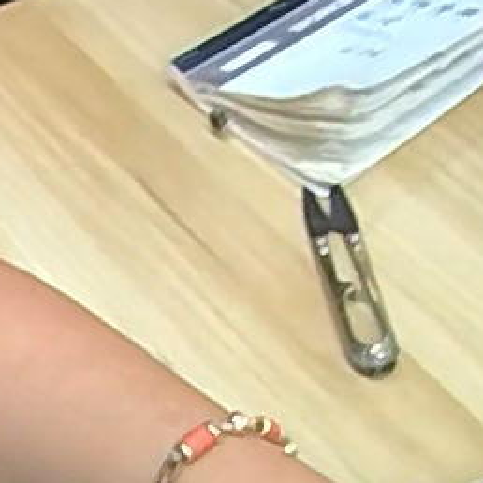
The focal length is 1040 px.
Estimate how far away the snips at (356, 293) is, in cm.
40.5
